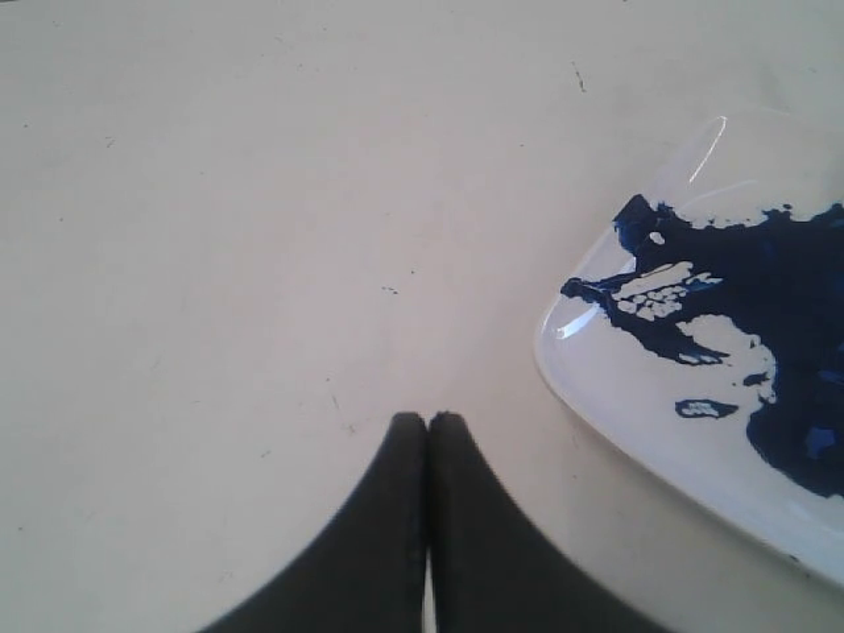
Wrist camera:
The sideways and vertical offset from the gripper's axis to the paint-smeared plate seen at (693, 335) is 117 millimeters right and 48 millimeters down.
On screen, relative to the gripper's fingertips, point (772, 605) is lower.
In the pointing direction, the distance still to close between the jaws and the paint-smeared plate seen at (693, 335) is 158 millimeters.
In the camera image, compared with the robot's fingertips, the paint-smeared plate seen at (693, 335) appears higher.
